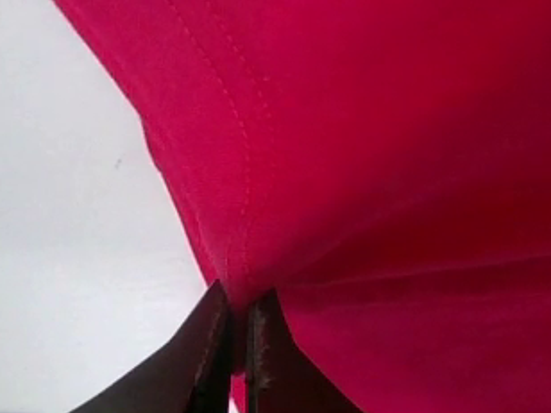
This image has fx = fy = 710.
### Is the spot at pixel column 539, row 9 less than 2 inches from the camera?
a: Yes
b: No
b

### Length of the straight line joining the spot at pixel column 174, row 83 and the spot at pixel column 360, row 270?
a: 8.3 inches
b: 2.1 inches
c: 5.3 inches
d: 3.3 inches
b

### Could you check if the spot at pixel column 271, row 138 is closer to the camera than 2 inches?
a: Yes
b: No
b

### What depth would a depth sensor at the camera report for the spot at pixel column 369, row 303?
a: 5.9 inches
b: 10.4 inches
a

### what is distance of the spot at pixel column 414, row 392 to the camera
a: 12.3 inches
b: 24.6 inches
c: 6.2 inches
c

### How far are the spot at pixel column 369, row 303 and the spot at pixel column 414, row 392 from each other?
1.0 inches

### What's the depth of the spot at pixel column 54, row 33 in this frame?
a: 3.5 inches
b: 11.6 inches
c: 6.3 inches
c

